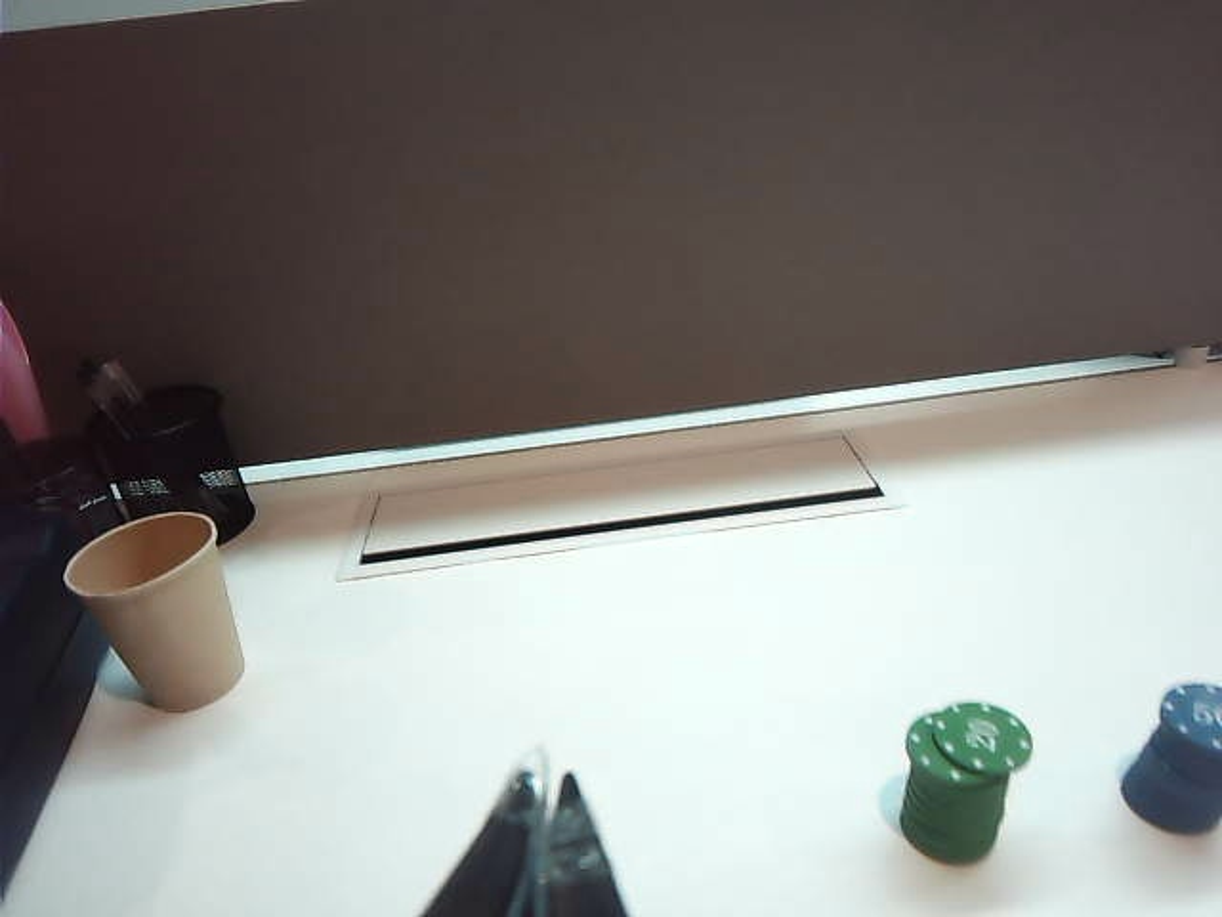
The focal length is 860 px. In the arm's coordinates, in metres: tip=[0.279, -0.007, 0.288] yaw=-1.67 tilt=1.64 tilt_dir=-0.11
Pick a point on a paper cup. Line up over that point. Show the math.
Paper cup: pixel (159, 608)
Where the gripper would land: below the picture
Error right in the picture: about -0.261 m
Error up in the picture: about 0.306 m
Picture right, in the arm's axes = (cos(yaw), sin(yaw)) = (cos(-1.67), sin(-1.67)) = (-0.099, -0.995)
Picture up, in the arm's axes = (-sin(yaw), cos(yaw)) = (0.995, -0.099)
Move = error right * picture right + error up * picture up = -0.261 * (-0.099, -0.995) + 0.306 * (0.995, -0.099) = (0.330, 0.229) m
Goal = tip + move = (0.279, -0.007) + (0.330, 0.229) = (0.609, 0.222) m
Distance to move = sqrt(0.330^2 + 0.229^2) = 0.402 m
Lined up before the move (within 0.02 m)? 0.402 >= 0.02, so no
